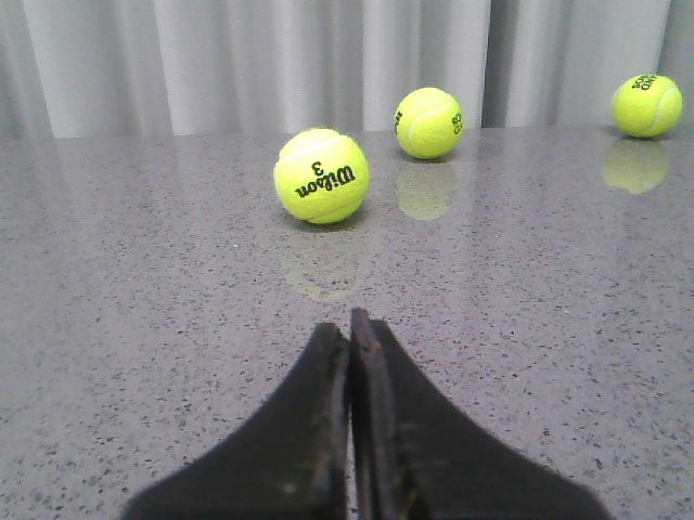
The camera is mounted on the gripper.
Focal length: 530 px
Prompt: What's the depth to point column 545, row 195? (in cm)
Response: Point column 545, row 195 sits about 43.7 cm away.

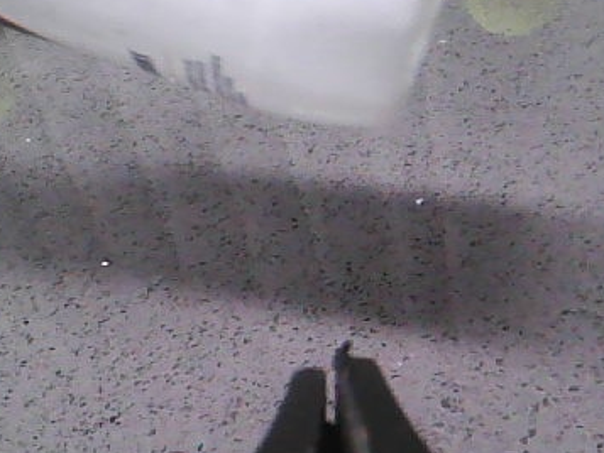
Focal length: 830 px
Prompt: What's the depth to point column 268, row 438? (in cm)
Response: Point column 268, row 438 sits about 9.3 cm away.

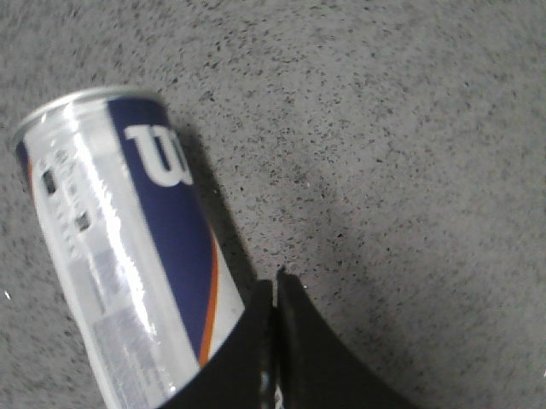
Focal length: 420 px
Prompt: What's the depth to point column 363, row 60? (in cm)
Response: Point column 363, row 60 sits about 27.0 cm away.

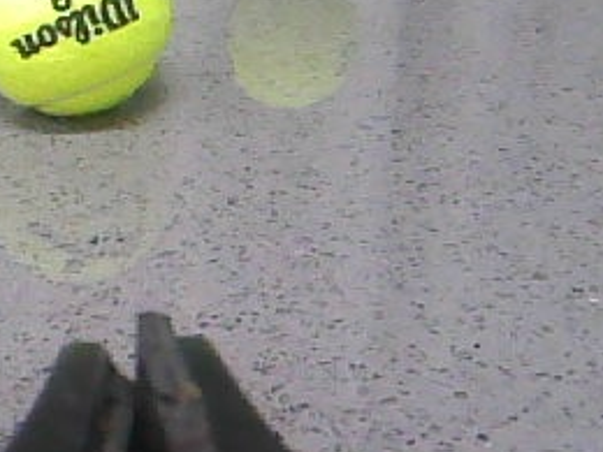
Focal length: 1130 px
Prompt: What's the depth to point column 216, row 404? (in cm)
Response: Point column 216, row 404 sits about 10.4 cm away.

